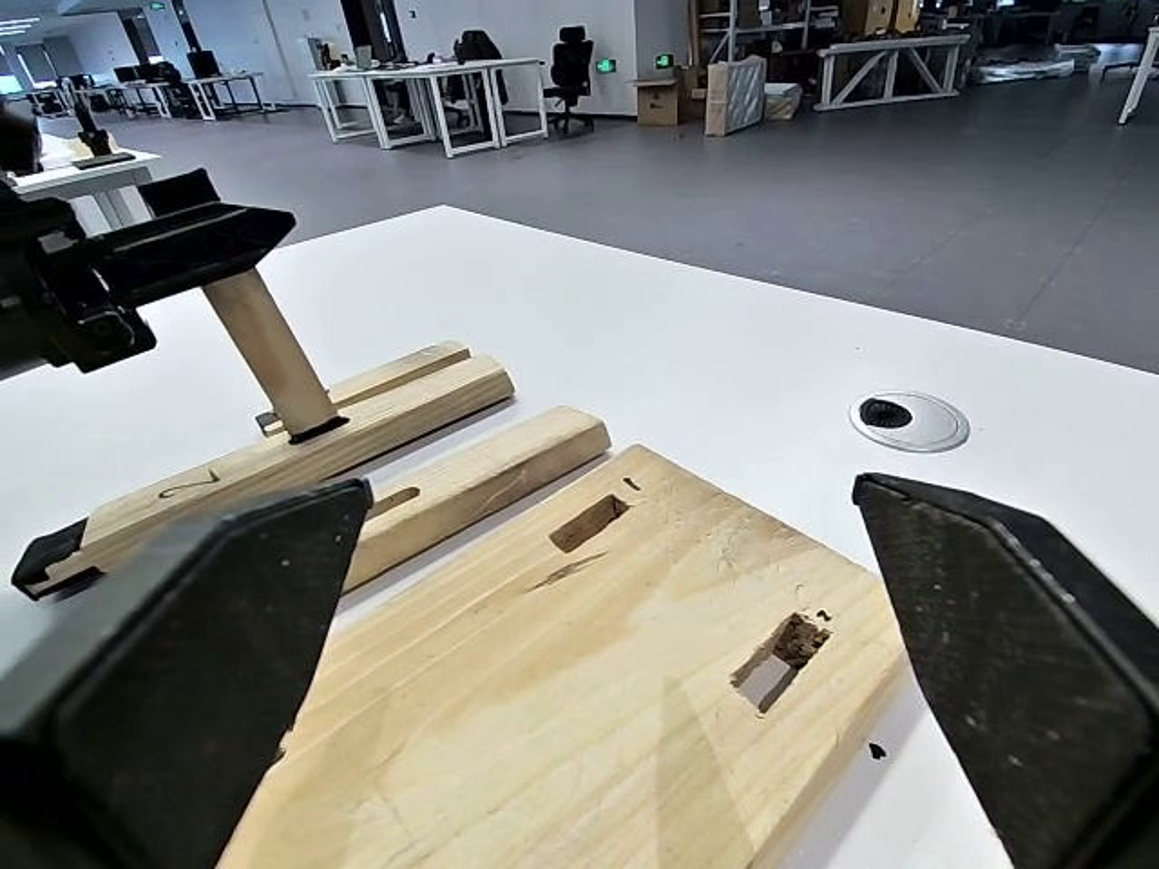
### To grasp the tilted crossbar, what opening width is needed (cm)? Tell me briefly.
Maybe 2.5 cm.

